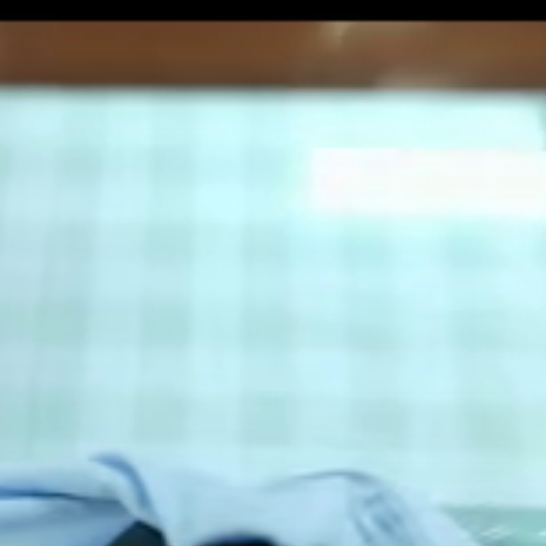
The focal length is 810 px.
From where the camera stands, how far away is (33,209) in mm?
663

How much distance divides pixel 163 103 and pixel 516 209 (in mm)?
311

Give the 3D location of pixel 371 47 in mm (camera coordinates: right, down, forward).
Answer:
(86, -201, 769)

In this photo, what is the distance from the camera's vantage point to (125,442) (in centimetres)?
57.0

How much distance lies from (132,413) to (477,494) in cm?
25.3

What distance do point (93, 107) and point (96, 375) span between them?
0.258 metres

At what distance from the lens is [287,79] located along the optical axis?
748 mm

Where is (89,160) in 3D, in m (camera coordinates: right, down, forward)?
(-0.157, -0.097, 0.693)

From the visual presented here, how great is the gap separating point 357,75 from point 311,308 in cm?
23.6

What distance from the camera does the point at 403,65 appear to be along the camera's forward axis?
0.763 m

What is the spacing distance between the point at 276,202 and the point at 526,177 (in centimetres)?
20.8

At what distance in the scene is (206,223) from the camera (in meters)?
0.670

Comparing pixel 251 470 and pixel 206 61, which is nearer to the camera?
pixel 251 470

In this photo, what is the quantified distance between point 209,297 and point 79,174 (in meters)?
0.162

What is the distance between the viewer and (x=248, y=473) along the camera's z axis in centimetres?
56.4

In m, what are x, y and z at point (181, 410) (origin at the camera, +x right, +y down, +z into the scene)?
(-0.067, 0.101, 0.586)

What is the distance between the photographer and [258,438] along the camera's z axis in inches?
22.86

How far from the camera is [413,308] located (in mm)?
647

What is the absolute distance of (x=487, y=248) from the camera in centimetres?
67.8
